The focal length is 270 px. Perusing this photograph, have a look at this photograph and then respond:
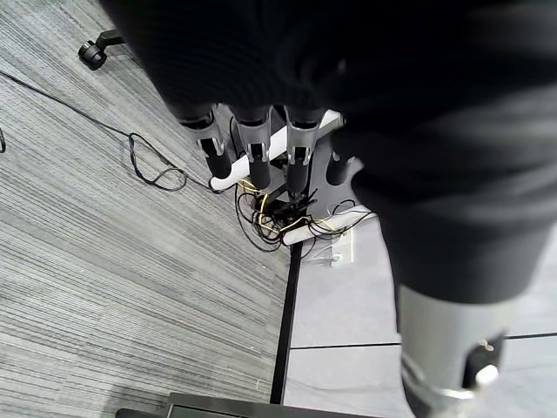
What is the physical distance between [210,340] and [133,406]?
207mm

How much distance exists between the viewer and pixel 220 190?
2.874ft

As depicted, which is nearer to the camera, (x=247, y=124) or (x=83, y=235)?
(x=247, y=124)

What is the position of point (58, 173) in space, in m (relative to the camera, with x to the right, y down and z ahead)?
(-0.457, -0.104, 0.551)

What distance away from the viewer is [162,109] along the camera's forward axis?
80.7cm

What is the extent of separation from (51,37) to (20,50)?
0.088 m

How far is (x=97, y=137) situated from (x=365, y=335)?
821 millimetres

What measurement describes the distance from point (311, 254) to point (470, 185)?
0.961m

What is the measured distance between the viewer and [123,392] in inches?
20.83

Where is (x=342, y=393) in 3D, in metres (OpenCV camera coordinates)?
(0.141, 0.416, 0.680)

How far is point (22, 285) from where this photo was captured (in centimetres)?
46.2

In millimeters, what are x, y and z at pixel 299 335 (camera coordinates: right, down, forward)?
(45, 341, 843)

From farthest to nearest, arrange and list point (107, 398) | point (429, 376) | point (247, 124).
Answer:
point (107, 398) > point (247, 124) > point (429, 376)

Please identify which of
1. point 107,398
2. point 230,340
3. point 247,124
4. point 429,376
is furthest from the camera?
point 230,340

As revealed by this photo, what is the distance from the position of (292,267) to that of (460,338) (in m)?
0.956

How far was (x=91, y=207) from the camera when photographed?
57.9 centimetres

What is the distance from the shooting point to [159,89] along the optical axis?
3.11 inches

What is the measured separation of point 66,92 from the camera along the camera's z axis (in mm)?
613

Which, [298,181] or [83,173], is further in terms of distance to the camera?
[83,173]

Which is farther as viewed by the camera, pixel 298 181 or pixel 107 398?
pixel 107 398

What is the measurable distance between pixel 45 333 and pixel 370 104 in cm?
63.2

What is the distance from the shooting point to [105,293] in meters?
0.554

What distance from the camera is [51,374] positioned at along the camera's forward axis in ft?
1.501
